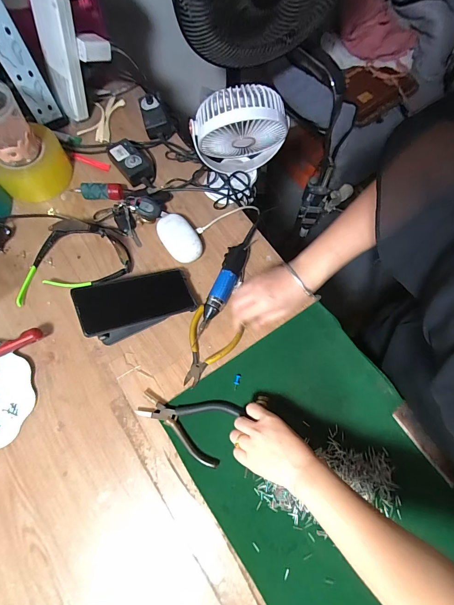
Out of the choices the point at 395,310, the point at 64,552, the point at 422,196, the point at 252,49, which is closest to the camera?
the point at 422,196

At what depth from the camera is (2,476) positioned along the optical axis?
0.431 m

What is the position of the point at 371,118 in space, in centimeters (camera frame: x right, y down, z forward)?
(56.3, -70.8, 121.7)

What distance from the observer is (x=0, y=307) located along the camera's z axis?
20.53 inches

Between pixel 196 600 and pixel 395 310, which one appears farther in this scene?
pixel 395 310

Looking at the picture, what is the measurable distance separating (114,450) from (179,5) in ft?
2.968

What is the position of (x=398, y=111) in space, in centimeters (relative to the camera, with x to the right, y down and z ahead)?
(71.7, -79.0, 130.4)

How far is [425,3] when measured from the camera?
1.403 metres

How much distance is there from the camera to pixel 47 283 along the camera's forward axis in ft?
1.705

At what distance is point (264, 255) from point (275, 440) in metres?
0.314

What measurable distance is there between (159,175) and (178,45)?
88.6 cm

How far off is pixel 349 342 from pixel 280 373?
0.410 ft

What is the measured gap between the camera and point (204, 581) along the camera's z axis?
38.3 centimetres

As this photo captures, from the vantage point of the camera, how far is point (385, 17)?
1.335 metres

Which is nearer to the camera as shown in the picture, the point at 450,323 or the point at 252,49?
the point at 450,323

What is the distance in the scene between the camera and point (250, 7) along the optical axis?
0.752 m

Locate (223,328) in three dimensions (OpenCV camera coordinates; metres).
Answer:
(-0.004, 0.044, 0.504)

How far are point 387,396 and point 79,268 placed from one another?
544 mm

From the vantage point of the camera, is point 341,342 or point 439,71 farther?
point 439,71

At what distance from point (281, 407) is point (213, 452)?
0.387 feet

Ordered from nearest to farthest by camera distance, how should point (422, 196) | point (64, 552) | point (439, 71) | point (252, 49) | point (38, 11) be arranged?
1. point (422, 196)
2. point (64, 552)
3. point (38, 11)
4. point (252, 49)
5. point (439, 71)

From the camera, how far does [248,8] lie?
0.752 meters

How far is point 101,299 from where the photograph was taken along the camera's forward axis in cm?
45.3
